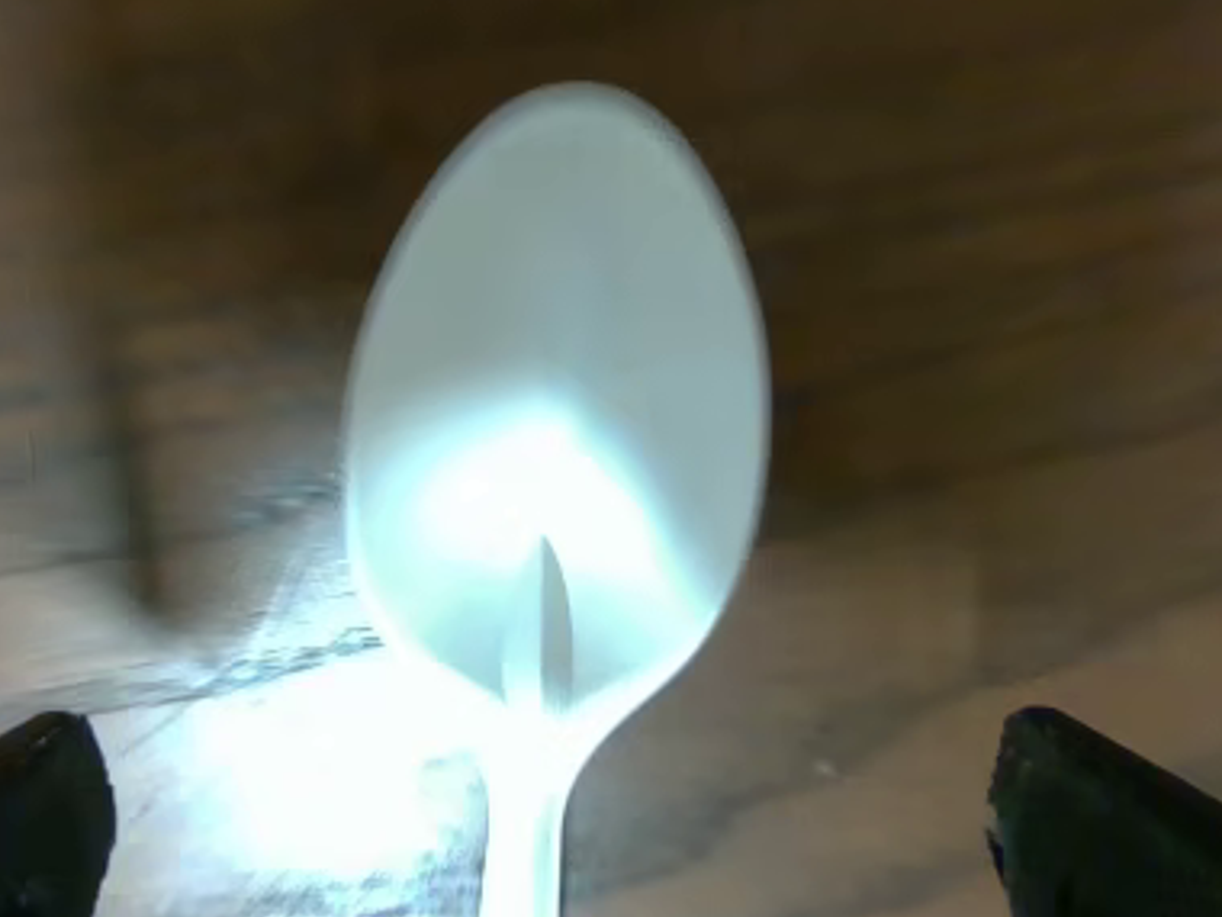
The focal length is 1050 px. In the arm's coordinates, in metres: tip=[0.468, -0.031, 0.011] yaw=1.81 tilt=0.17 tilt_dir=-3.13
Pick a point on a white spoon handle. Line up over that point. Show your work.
White spoon handle: at (522, 847)
Going straight down, the gripper lands at: (525, 729)
Error right in the image ≈ 0.000 m
Error up in the image ≈ -0.022 m
Image right, in the arm's axes = (cos(yaw), sin(yaw)) = (cos(1.81), sin(1.81)) = (-0.237, 0.972)
Image up, in the arm's axes = (-sin(yaw), cos(yaw)) = (-0.972, -0.237)
Move = error right × image right + error up × image up = 0.000 × (-0.237, 0.972) + (-0.022) × (-0.972, -0.237) = (0.021, 0.005) m
Target = tip + move = (0.468, -0.031) + (0.021, 0.005) = (0.489, -0.026) m
Length of the move = √(0.021² + 0.005²) = 0.022 m
Already lined up (within 0.02 m)? 0.022 ≥ 0.02, so no
